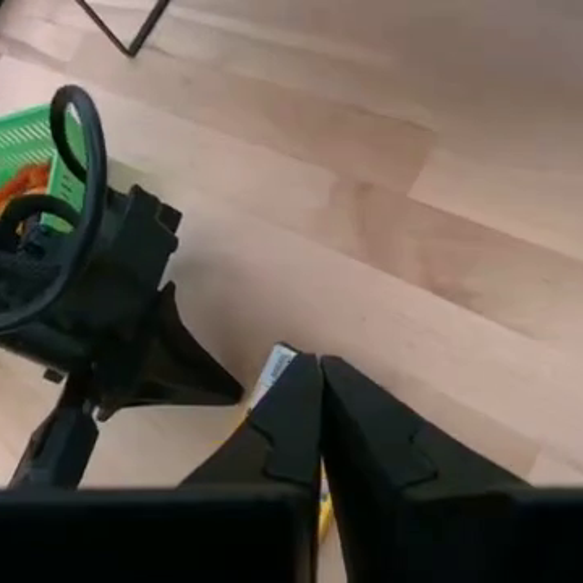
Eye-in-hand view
The fingertips would draw even with the green tray at <5, 157> after a forward move of 0.373 m.
To point right at the green tray at <5, 157>, I need to shift 0.247 m left and 0.001 m up.
